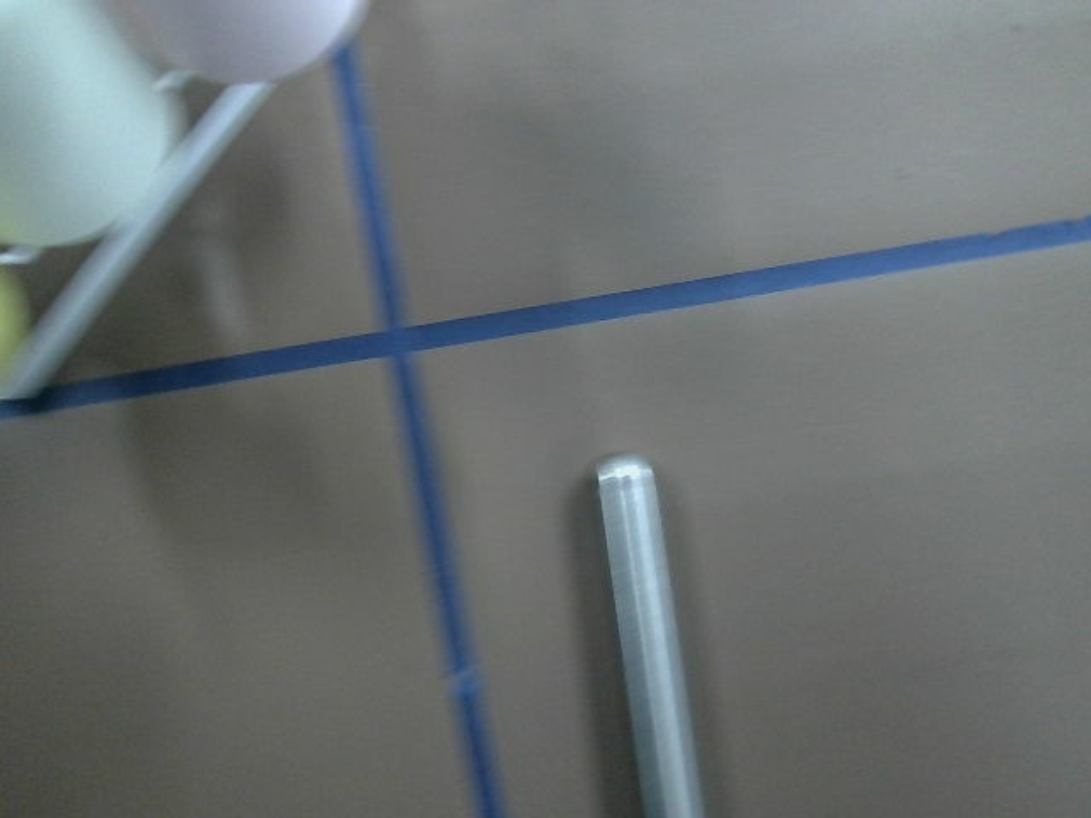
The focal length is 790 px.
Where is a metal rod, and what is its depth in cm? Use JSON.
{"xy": [626, 495], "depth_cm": 30.4}
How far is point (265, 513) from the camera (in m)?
0.31
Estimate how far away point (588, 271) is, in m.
0.31
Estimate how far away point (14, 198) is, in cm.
20.6
